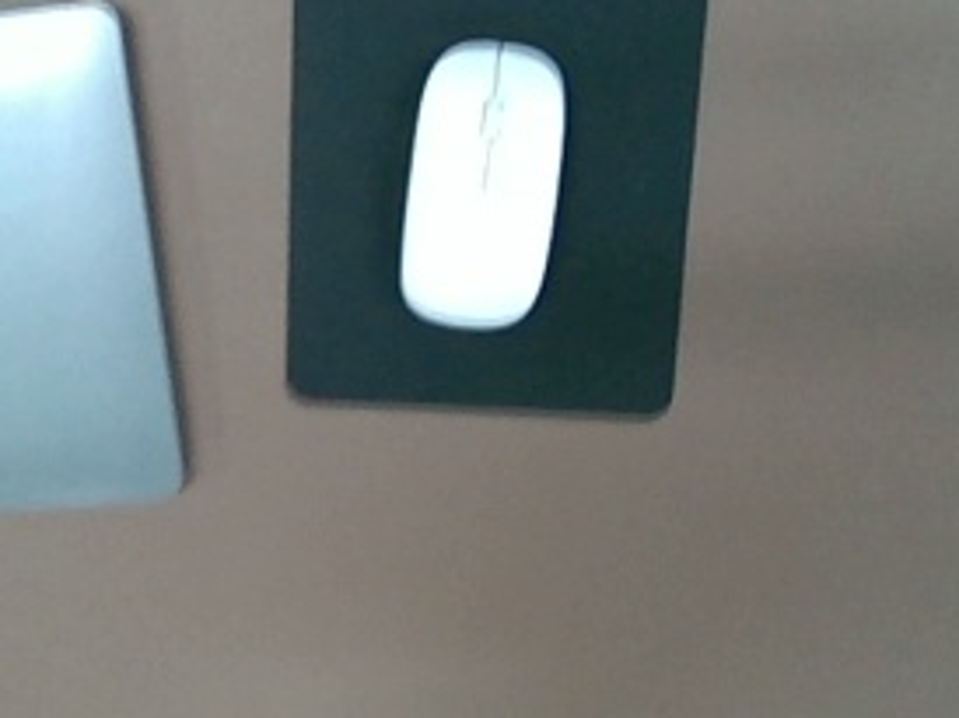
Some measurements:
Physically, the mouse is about 115 millimeters in length.
